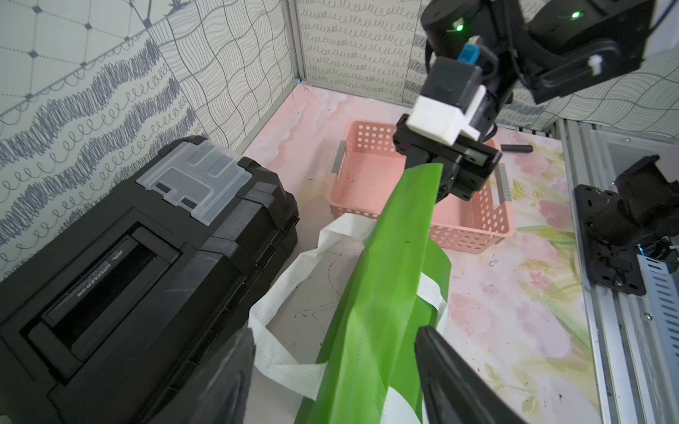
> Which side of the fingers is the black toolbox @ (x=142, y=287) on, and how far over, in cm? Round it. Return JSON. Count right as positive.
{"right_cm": -19}
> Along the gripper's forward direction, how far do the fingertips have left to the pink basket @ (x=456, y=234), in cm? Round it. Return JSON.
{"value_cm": 26}
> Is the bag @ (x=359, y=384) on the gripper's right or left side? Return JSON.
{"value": "right"}
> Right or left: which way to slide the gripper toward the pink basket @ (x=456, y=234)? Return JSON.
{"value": "right"}
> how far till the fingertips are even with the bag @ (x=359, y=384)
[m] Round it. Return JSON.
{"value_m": 0.02}
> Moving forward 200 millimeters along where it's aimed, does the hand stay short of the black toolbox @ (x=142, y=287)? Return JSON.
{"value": false}
